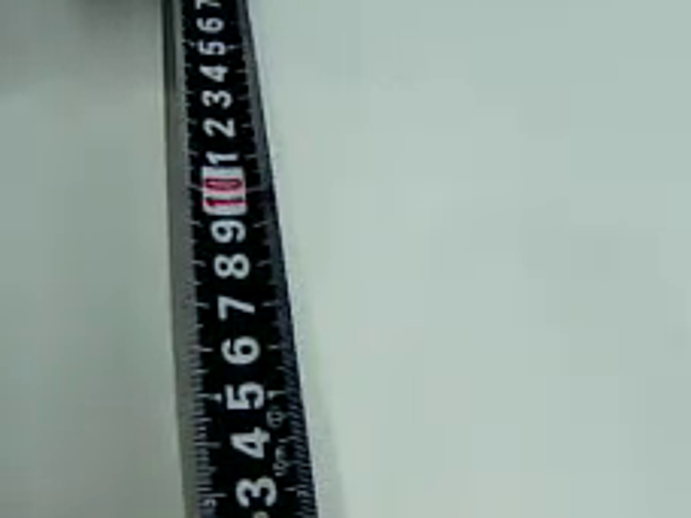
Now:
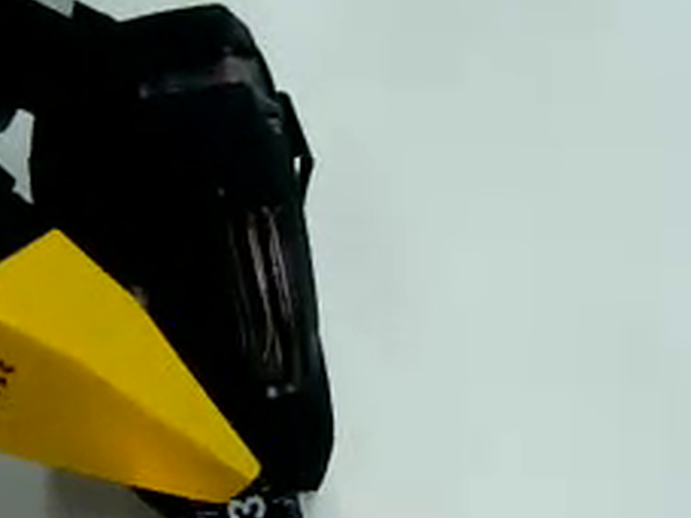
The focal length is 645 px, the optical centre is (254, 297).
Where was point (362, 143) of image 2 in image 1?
out of view
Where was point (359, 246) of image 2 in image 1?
out of view
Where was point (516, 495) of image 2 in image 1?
[399, 7]
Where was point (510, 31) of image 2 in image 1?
out of view
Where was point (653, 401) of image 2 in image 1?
out of view
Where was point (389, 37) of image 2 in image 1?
out of view
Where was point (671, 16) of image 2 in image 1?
out of view
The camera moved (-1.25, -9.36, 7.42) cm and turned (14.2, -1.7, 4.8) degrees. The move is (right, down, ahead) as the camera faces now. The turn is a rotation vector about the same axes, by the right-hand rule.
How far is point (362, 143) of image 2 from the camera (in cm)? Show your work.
In image 1: out of view, so can't triangulate
Depth by eye ≈ 20.7 cm
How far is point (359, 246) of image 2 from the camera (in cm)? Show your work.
In image 1: out of view, so can't triangulate
Depth by eye ≈ 18.0 cm
